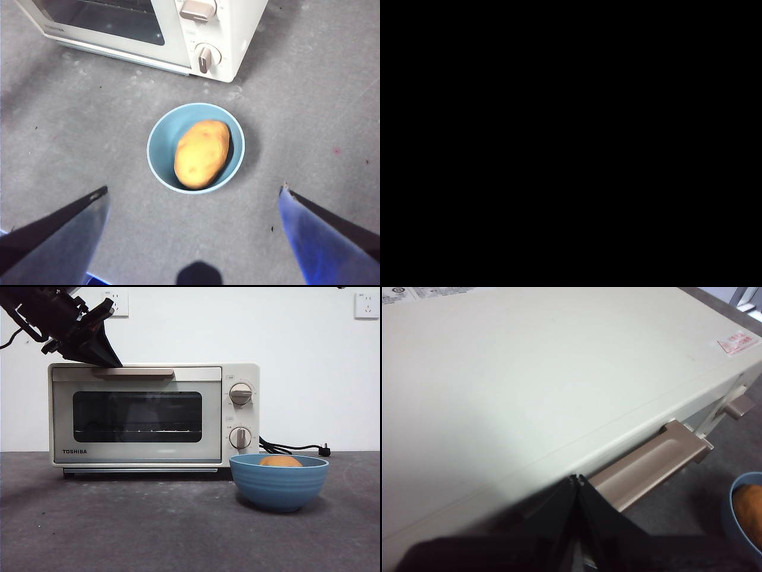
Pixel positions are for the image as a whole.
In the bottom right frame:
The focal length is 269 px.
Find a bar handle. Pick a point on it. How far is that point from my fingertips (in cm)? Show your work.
Where the fingertips would meet: pixel (578, 494), depth ≈ 12.3 cm
Bar handle: pixel (648, 468), depth ≈ 15.8 cm
Forward = object depth - fingertip depth = 15.8 - 12.3 = 3.5 cm
Right of the fingertips ≈ 4.1 cm
Down from the fingertips ≈ -0.7 cm
Straight-line distance = √(forward² + right² + down²) = √(3.5² + 4.1² + (-0.7)²) = 5.4 cm
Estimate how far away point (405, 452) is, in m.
0.13
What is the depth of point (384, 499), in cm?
11.6
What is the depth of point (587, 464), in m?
0.14
